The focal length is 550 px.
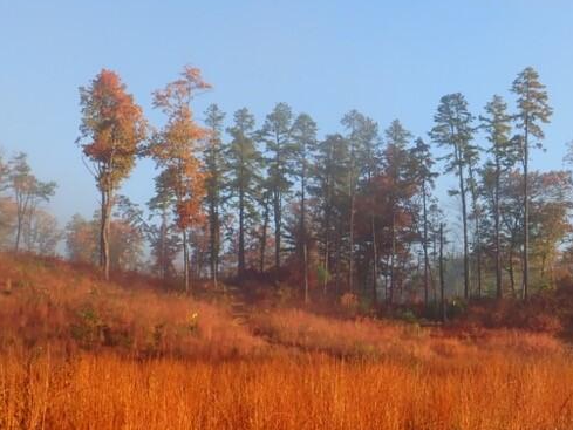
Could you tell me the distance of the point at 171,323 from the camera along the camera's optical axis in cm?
1756

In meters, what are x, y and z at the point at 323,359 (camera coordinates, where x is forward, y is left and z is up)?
(8.83, -0.63, -2.36)

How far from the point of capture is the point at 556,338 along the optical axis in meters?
22.8

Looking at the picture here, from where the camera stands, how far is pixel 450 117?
38.5m

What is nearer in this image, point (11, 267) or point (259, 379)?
point (259, 379)

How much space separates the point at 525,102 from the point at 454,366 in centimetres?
2858

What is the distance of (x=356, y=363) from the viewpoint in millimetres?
9395

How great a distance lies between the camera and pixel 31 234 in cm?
7158

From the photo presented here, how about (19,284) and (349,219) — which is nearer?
(19,284)

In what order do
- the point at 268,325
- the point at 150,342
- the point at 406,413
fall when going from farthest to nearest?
the point at 268,325 > the point at 150,342 > the point at 406,413

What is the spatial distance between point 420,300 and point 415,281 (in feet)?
11.6

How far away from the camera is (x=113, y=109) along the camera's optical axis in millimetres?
35413

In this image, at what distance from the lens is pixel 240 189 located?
1713 inches

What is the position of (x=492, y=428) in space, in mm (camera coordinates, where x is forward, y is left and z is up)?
(4980, -1971, -2034)

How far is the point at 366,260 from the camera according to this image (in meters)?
43.4

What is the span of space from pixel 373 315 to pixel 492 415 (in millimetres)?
25748

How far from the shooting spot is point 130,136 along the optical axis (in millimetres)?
35629

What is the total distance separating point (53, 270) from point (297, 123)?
21939 millimetres

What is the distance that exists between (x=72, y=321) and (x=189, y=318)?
13.7 ft

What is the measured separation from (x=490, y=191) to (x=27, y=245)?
52004 millimetres

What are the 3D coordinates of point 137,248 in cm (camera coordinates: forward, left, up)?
(6505, 1687, -415)

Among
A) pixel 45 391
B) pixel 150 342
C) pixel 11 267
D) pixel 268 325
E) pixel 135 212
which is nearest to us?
pixel 45 391

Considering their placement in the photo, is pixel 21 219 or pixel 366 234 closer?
pixel 366 234
